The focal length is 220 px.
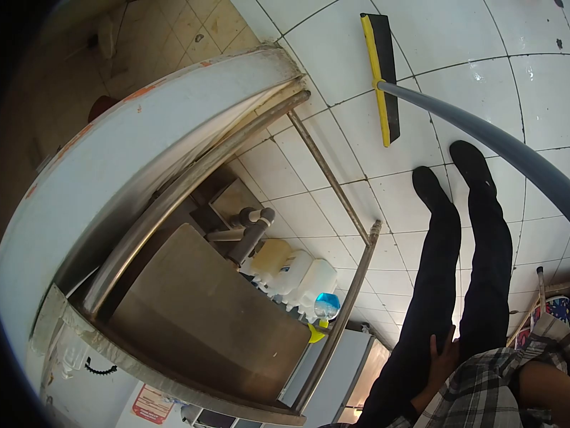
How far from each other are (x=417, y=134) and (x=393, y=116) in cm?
11.0

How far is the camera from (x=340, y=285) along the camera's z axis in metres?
1.469

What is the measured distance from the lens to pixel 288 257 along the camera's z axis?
4.510ft

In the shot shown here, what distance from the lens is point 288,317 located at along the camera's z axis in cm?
54.6

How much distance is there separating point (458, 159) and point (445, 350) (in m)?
0.526

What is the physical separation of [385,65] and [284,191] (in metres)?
0.740

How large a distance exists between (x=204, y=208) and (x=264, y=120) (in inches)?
41.65

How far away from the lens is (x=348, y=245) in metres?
1.121

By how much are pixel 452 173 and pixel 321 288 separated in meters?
1.006

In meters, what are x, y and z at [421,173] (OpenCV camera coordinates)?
(0.445, -0.134, 0.612)

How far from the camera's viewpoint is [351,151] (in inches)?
28.20

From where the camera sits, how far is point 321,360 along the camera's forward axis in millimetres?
547

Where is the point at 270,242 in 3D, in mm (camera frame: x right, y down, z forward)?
(-102, 192, 1481)

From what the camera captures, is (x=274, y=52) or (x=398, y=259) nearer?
(x=274, y=52)

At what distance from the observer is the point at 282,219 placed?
1278 mm

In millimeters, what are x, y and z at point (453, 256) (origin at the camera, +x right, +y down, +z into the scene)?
(471, 126, 474)

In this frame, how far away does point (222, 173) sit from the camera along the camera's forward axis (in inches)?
49.29

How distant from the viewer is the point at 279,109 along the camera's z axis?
0.525 m

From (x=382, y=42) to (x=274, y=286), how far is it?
1.375m
